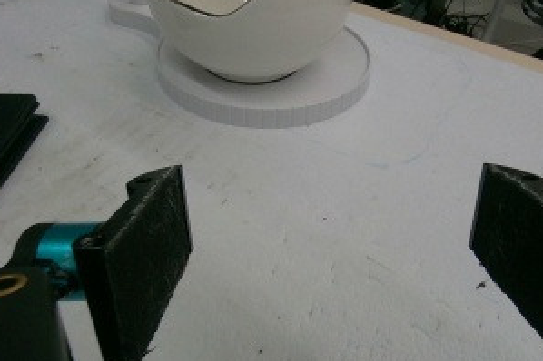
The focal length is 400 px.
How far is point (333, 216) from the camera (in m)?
0.215
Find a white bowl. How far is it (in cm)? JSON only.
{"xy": [253, 35], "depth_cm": 22.5}
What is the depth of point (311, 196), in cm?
22.4
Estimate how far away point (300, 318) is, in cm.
17.4
